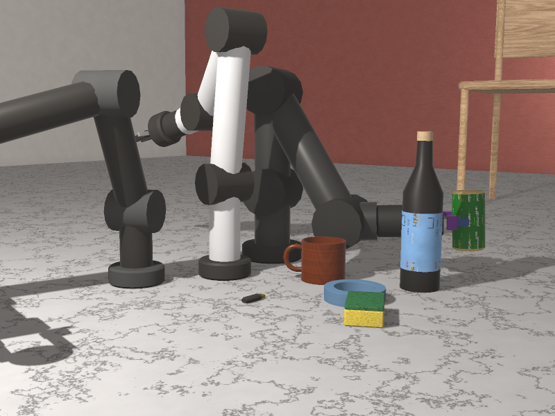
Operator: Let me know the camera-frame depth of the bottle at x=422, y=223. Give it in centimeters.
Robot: 124 cm
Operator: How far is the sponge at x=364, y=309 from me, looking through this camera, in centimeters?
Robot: 104 cm
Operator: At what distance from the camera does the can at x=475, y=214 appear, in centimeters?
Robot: 135 cm
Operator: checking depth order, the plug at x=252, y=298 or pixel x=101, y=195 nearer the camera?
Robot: the plug at x=252, y=298
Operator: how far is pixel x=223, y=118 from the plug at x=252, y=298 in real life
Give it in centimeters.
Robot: 36 cm
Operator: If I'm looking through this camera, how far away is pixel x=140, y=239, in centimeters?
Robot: 128 cm
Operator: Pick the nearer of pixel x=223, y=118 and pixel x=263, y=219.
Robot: pixel x=223, y=118
